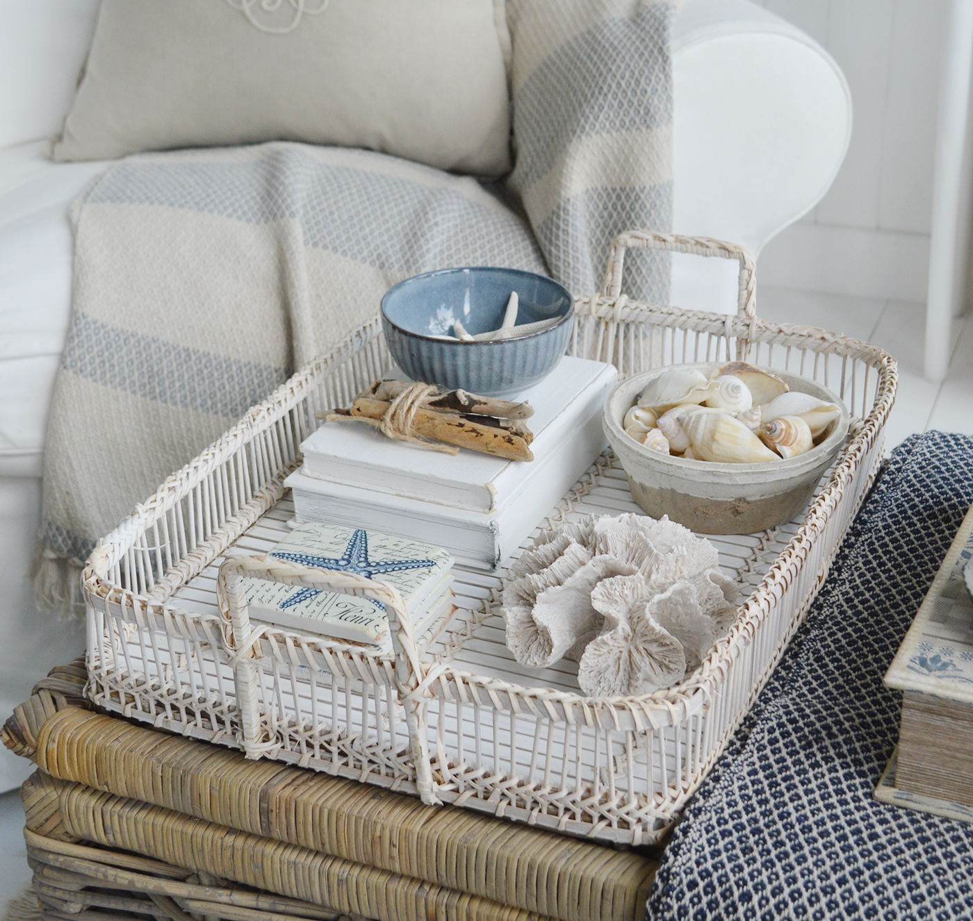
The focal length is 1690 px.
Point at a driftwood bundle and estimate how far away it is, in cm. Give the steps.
Location: (444, 419)
Opposite edges: (321, 413), (533, 437)
Size in pixels = sqrt((533 - 321)**2 + (437 - 413)**2) = 213 px
Real size ~ 13.6 cm
Distance from the camera = focal length * real size / size in pixels = 1690 * 13.6 / 213 = 107.9 cm
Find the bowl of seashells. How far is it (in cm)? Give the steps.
Location: (723, 444)
Opposite edges: (606, 435), (839, 447)
Size in pixels = sqrt((839 - 606)**2 + (447 - 435)**2) = 233 px
Real size ~ 14.8 cm
Distance from the camera = focal length * real size / size in pixels = 1690 * 14.8 / 233 = 107.3 cm
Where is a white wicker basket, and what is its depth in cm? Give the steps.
Location: (470, 670)
Opposite edges: (90, 682), (849, 519)
Size in pixels = sqrt((849 - 90)**2 + (682 - 519)**2) = 776 px
Real size ~ 43.9 cm
Distance from the camera = focal length * real size / size in pixels = 1690 * 43.9 / 776 = 95.6 cm
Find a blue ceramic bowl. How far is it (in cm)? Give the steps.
Location: (475, 314)
Opposite edges: (381, 324), (570, 332)
Size in pixels = sqrt((570 - 381)**2 + (332 - 324)**2) = 189 px
Real size ~ 12.8 cm
Distance from the camera = focal length * real size / size in pixels = 1690 * 12.8 / 189 = 114.5 cm
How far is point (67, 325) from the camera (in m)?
1.391
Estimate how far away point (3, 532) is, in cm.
140.6
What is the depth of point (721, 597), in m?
0.966
